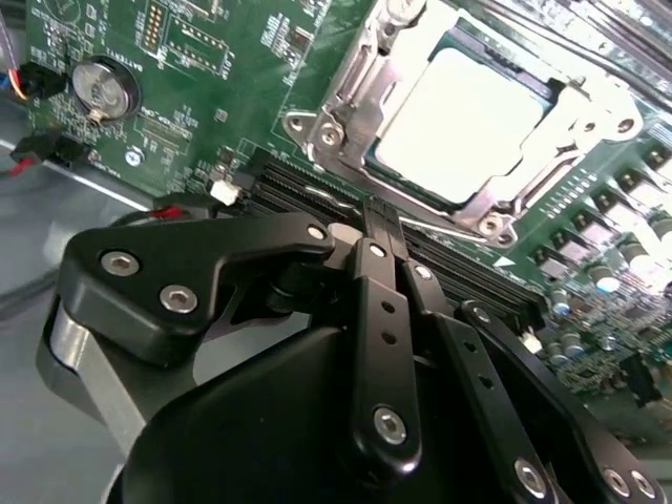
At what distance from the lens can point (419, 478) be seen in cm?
6.6

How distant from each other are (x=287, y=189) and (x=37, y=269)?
0.093 m

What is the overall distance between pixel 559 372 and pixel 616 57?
6.24 inches

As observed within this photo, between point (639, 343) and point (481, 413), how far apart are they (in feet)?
0.560

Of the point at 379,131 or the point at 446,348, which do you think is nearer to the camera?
the point at 446,348

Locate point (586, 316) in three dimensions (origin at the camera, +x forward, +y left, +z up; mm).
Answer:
(189, -116, -31)

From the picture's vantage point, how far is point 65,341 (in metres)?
0.073

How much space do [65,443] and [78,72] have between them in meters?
0.119

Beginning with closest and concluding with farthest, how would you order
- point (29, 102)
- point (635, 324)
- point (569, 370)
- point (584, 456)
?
point (584, 456) < point (29, 102) < point (635, 324) < point (569, 370)

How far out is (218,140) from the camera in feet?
0.519

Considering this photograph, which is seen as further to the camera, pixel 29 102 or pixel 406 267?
pixel 29 102

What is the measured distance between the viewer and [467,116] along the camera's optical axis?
5.16 inches

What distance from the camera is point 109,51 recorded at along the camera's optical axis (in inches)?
5.61

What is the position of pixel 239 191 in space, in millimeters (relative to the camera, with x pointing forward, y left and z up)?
(153, 35, 21)

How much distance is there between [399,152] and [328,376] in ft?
0.292

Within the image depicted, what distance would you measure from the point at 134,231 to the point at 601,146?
14.5 centimetres

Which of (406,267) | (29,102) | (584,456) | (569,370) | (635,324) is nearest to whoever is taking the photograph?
(584,456)

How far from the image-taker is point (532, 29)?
11.8 cm

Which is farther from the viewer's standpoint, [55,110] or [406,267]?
[55,110]

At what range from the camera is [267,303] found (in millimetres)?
111

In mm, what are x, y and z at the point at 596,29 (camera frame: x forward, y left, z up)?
(117, -74, 62)

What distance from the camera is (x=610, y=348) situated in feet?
0.652

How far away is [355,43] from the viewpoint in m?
0.126
